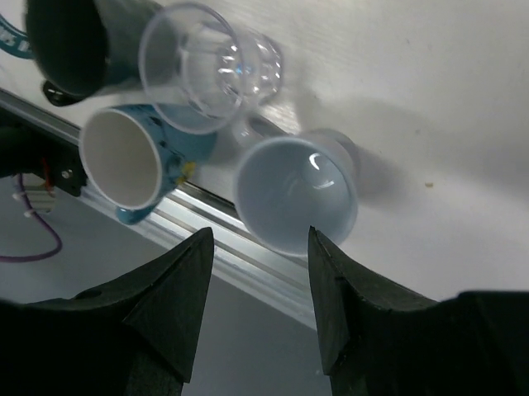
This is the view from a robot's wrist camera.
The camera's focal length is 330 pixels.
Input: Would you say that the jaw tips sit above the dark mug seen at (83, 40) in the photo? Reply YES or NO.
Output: NO.
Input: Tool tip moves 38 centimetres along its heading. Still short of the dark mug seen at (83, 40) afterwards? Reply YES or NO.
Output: NO.
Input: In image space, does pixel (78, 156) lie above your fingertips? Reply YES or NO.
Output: YES.
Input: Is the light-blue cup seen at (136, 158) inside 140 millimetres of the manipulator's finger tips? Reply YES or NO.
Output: NO.
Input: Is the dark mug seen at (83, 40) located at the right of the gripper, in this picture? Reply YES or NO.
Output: NO.
